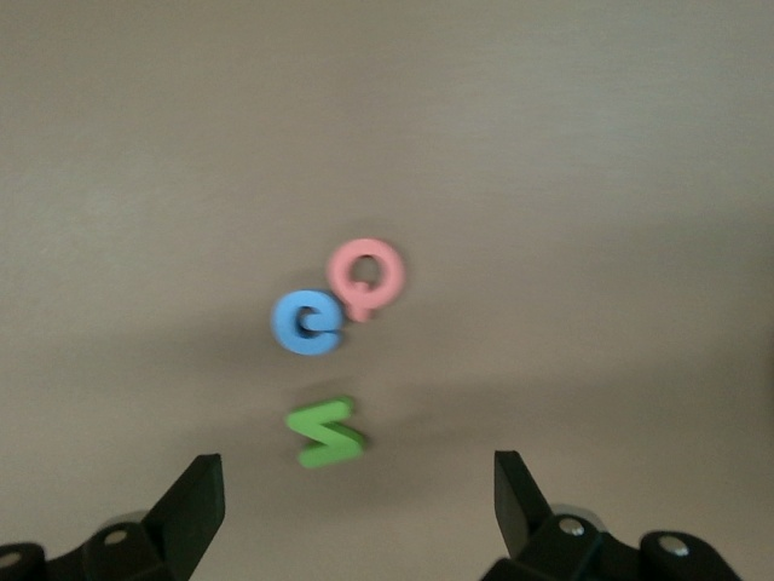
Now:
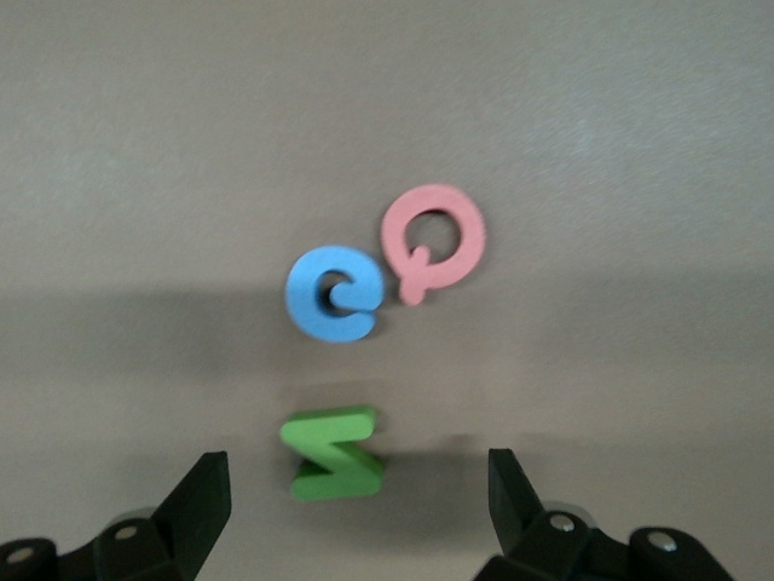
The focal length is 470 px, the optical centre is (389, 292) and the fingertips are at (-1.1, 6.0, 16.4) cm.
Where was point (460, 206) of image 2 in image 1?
[380, 251]
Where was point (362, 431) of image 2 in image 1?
[343, 414]
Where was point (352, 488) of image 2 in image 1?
[343, 455]
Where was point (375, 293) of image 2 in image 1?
[334, 318]
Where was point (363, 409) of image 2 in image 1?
[341, 398]
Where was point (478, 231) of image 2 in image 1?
[398, 268]
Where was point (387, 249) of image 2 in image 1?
[337, 286]
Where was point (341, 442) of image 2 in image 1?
[329, 423]
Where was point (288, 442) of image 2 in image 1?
[291, 427]
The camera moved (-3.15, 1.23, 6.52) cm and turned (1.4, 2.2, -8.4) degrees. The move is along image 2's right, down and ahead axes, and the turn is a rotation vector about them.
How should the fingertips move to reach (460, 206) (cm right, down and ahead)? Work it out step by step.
Match in image 1: (380, 251)
Lens distortion: small
Corrected for the turn = (380, 251) rotated by (-1.4, -2.2, 8.4) degrees = (367, 260)
Disparity in x = 367 − 460 = -93 px
Pixels from centre = 367 − 389 = -22 px
Depth = (focal length × move right − pixels from centre × move ahead) ÷ disparity = (470 × (-3.15) − (-22) × 6.52) ÷ (-93) = (-1480.5 − (-143.44)) ÷ (-93) = -1337.06 ÷ (-93) = 14.4 cm
Right of the camera = (x − centre x) × depth ÷ focal length = (460 − 389) × 14.4 ÷ 470 = 2.2 cm
Down from the camera = (y − centre y) × depth ÷ focal length = (206 − 292) × 14.4 ÷ 470 = -2.6 cm
Offset = (right, down, depth) − fingertips = (2.2, -2.6, 14.4) − (-1.1, 6.0, 16.4) = (3.3, -8.6, -2.0) cm
Would the fingertips close on that exact spot? no
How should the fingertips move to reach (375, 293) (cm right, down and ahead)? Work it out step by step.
Match in image 1: (334, 318)
Lens distortion: small
Corrected for the turn = (334, 318) rotated by (-1.4, -2.2, 8.4) degrees = (312, 320)
Disparity in x = 312 − 375 = -63 px
Pixels from centre = 312 − 389 = -77 px
Depth = (focal length × move right − pixels from centre × move ahead) ÷ disparity = (470 × (-3.15) − (-77) × 6.52) ÷ (-63) = (-1480.5 − (-502.04)) ÷ (-63) = -978.46 ÷ (-63) = 15.5 cm
Right of the camera = (x − centre x) × depth ÷ focal length = (375 − 389) × 15.5 ÷ 470 = -0.5 cm
Down from the camera = (y − centre y) × depth ÷ focal length = (293 − 292) × 15.5 ÷ 470 = 0.0 cm
Offset = (right, down, depth) − fingertips = (-0.5, 0.0, 15.5) − (-1.1, 6.0, 16.4) = (0.6, -6.0, -0.9) cm
Would the fingertips close on that exact spot? no
